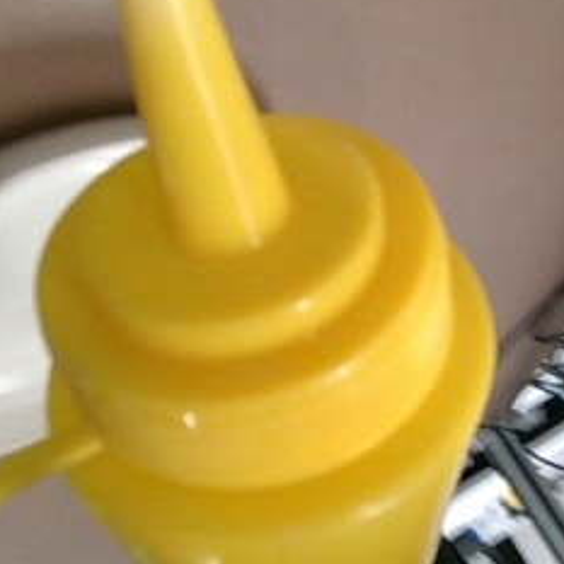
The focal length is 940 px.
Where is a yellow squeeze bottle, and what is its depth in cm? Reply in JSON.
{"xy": [265, 313], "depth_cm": 7.5}
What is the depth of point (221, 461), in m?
0.078
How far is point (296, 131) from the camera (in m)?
0.087
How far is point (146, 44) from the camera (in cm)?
6.8
